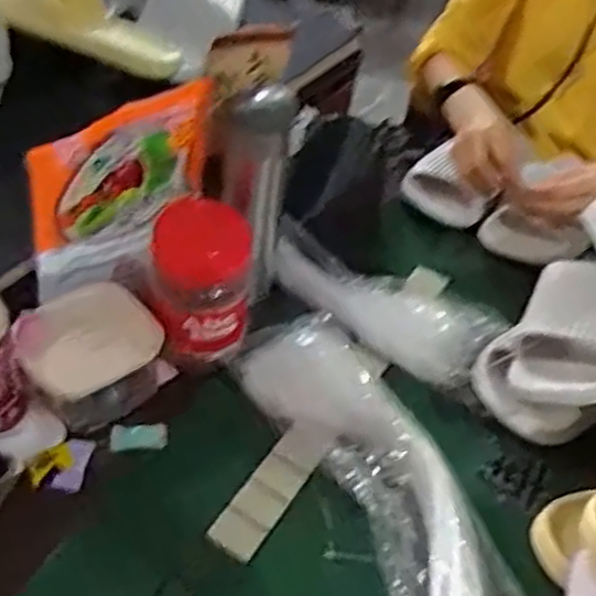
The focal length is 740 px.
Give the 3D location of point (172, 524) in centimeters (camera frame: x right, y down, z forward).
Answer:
(-9.7, 17.5, 57.4)

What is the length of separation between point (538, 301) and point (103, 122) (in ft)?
1.287

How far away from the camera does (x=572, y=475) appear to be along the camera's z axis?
656mm

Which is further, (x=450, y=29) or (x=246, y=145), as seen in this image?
(x=450, y=29)

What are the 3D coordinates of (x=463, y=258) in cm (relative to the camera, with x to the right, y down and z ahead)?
(19.7, -4.8, 89.2)

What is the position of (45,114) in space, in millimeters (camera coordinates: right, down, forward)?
(-294, -214, 832)

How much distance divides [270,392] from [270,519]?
11.3 cm

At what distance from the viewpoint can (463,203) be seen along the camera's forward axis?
915mm

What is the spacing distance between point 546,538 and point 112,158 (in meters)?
0.445

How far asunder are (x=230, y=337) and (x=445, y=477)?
0.712ft

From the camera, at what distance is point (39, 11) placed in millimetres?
802

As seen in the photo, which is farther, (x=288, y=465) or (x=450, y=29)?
(x=450, y=29)

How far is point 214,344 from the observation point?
0.665m

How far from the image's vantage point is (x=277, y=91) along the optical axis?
0.619 metres

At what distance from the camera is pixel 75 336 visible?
2.026 ft

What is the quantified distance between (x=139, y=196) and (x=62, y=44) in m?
0.284

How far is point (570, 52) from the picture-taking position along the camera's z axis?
40.48 inches

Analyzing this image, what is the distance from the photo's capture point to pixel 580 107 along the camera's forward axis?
3.421 feet

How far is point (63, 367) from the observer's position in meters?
0.598

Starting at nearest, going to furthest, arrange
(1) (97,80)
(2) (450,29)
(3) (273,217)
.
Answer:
(3) (273,217), (1) (97,80), (2) (450,29)

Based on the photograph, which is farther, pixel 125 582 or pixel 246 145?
pixel 246 145

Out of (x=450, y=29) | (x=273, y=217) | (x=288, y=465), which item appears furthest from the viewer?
(x=450, y=29)

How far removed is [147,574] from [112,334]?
19.3 centimetres
